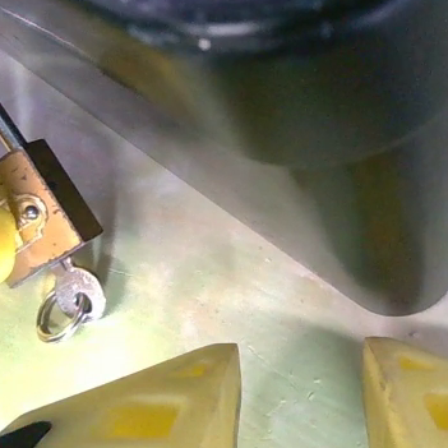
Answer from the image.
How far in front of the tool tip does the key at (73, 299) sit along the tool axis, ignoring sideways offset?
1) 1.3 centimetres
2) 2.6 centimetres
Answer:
2)
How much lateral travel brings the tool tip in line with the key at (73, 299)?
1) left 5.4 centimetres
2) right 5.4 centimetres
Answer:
1)
